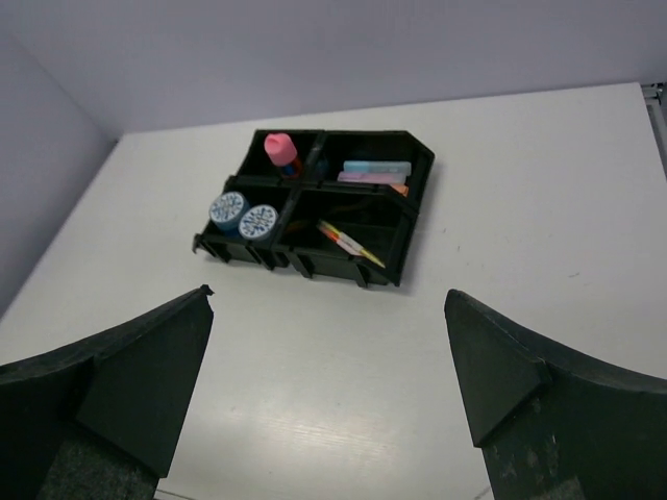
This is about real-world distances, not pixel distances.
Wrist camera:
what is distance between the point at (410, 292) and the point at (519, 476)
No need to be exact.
Looks like 48 cm.
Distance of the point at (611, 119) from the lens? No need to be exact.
Depth: 63 cm.
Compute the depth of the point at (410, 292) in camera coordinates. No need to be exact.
The depth is 57 cm.
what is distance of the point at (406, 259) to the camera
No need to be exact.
I'd say 59 cm.
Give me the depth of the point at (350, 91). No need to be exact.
Somewhere near 78 cm.
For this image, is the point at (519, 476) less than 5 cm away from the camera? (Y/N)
N
